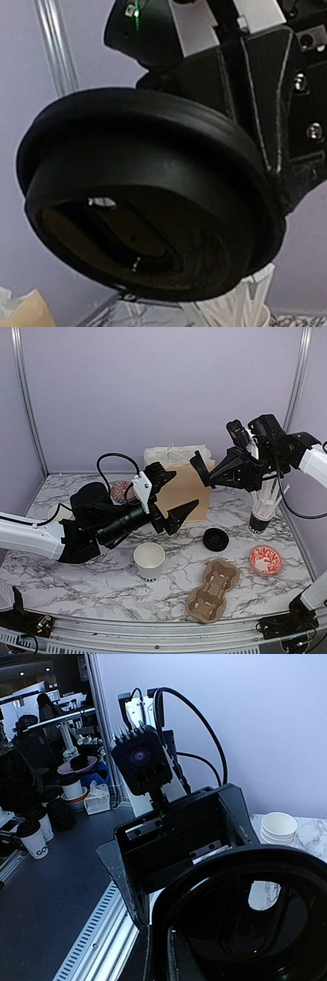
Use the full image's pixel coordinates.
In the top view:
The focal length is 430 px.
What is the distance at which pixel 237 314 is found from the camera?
0.45 meters

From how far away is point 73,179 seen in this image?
0.11m

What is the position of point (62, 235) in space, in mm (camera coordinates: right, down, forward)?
(-31, 22, 129)

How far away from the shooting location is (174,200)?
10.3 cm

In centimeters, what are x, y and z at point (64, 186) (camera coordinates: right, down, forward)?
(-2.5, 0.6, 10.9)

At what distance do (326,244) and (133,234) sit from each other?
23.85 inches

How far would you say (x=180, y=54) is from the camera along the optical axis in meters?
0.25

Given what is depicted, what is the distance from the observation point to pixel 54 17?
0.81 m

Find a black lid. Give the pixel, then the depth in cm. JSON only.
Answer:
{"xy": [141, 193], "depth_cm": 10.4}

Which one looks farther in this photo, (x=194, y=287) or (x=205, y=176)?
(x=194, y=287)

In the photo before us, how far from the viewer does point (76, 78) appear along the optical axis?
838 mm

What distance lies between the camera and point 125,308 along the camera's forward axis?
806 millimetres

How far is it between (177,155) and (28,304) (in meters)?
0.26

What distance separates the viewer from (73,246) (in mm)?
133

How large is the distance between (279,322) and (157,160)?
0.61 metres

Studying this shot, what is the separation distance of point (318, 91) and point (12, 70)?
681 mm

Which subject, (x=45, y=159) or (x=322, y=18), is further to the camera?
(x=322, y=18)

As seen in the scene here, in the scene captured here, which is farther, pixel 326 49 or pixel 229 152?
pixel 326 49
